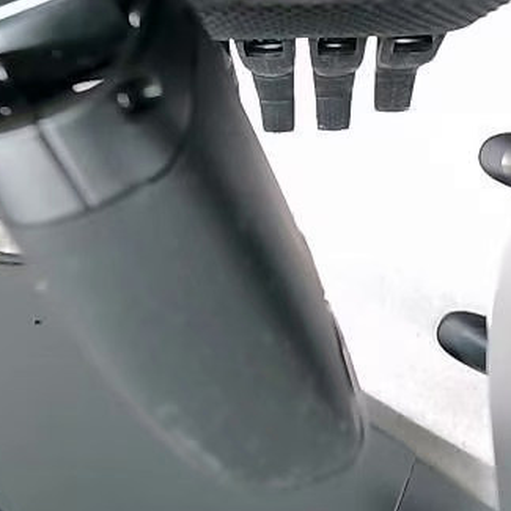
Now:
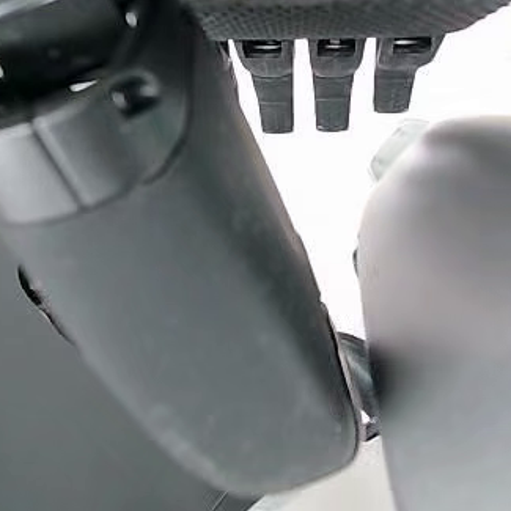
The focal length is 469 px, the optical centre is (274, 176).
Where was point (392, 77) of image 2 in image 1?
on the gripper
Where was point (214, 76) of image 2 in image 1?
on the gripper
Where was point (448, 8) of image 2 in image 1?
on the gripper
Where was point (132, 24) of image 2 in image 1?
on the gripper
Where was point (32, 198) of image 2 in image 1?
on the gripper
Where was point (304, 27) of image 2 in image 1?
on the gripper
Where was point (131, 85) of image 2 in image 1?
on the gripper
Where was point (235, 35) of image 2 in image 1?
on the gripper
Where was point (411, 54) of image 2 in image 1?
on the gripper
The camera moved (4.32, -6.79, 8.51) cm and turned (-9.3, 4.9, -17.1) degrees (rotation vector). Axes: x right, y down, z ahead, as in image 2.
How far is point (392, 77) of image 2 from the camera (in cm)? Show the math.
Same point in image 1: it moves with the camera, so can't triangulate
Estimated depth ≈ 13.6 cm
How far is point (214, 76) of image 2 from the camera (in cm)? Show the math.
Same point in image 1: it moves with the camera, so can't triangulate
Estimated depth ≈ 6.6 cm
